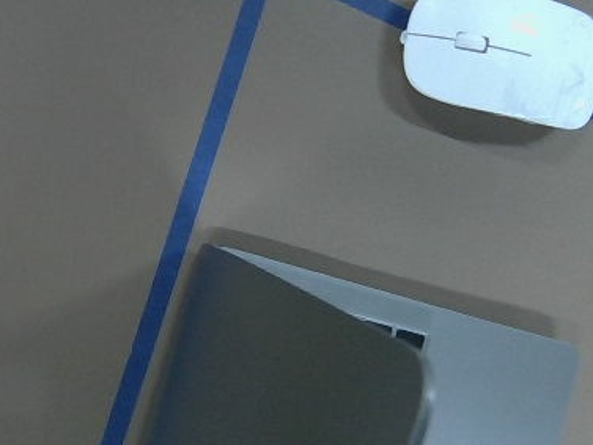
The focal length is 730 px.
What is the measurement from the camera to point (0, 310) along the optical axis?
294 millimetres

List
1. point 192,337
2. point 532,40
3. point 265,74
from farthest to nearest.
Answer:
point 532,40 > point 265,74 > point 192,337

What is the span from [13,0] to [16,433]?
181mm

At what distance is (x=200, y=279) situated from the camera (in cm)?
31.9

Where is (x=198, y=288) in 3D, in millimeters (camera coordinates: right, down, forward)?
(-43, 29, 319)

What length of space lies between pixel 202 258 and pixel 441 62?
14.2 cm

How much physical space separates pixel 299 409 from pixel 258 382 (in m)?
0.030

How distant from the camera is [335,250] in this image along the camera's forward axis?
1.160 ft

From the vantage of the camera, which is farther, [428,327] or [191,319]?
[428,327]

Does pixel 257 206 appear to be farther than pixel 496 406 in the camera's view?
No

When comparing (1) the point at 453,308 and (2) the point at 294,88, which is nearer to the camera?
(2) the point at 294,88

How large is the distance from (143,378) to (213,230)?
73 millimetres

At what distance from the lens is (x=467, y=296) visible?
0.383m

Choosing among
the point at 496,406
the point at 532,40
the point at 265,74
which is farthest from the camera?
the point at 496,406

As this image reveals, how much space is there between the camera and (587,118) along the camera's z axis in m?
0.378

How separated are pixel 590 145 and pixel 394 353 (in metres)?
0.273

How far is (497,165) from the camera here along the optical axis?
0.383 metres

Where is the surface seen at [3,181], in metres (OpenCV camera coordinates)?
(-0.120, -0.017, 0.290)

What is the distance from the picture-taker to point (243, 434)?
238 mm

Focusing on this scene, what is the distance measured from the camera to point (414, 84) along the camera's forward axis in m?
0.346

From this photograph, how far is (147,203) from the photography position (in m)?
0.315

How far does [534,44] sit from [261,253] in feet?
0.526

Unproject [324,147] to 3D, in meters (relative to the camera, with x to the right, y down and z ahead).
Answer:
(0.013, -0.035, 0.346)
